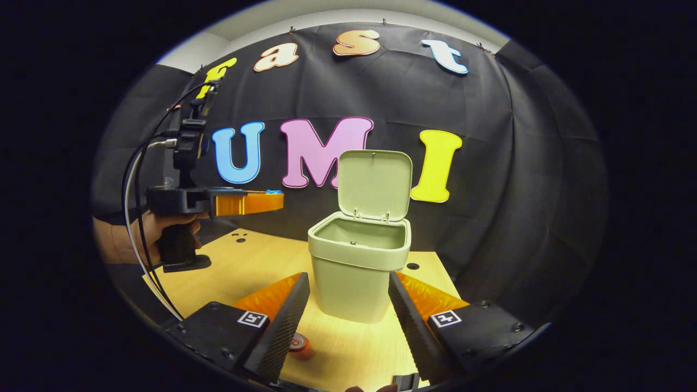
Roughly how far is the surface at (421, 146) from the desktop at (256, 261) in the actual scene, in m? Answer in JSON. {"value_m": 0.804}
Measure the surface at (391, 114) to the surface at (226, 232), straight line. Measure in m. Answer in JSON. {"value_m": 1.006}
Could you estimate how far the desktop at (256, 261) is from the camera, in m? Answer in JSON. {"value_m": 0.608}
Say the depth of the surface at (421, 146). Measure in m. Answer in JSON. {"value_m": 0.542}
What distance is the surface at (485, 181) from the camera at, in m? Answer in JSON. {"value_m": 0.538}
Is the surface at (226, 232) nearer the camera than the surface at (463, 140), or is it the reverse? Answer in JSON. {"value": "surface at (463, 140)"}
